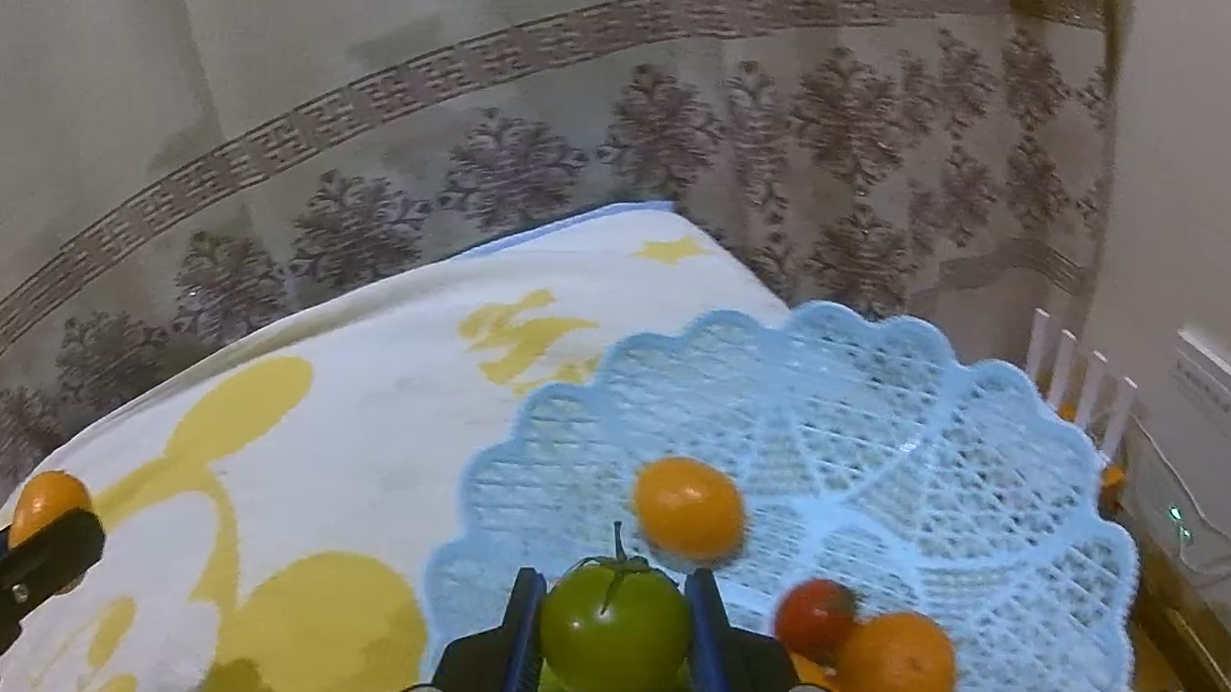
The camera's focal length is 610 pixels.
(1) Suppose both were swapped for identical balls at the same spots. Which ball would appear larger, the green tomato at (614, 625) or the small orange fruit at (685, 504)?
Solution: the green tomato
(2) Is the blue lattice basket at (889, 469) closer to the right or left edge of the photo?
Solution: right
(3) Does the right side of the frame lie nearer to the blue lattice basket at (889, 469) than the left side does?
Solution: yes
